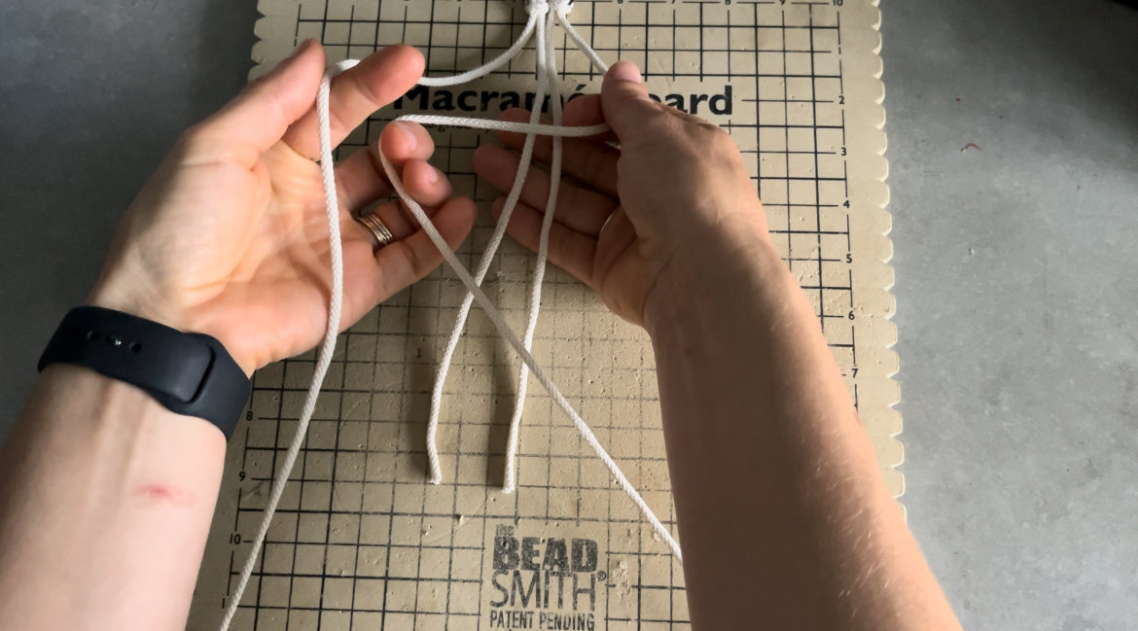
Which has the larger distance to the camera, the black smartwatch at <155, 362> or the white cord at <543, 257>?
the white cord

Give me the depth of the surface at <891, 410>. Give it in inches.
14.1 inches

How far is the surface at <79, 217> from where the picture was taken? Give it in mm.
388 millimeters

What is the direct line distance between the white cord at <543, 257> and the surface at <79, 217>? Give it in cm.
20.6 centimeters

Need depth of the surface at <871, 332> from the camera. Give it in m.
0.364 meters

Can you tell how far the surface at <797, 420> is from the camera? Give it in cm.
26.9 centimeters

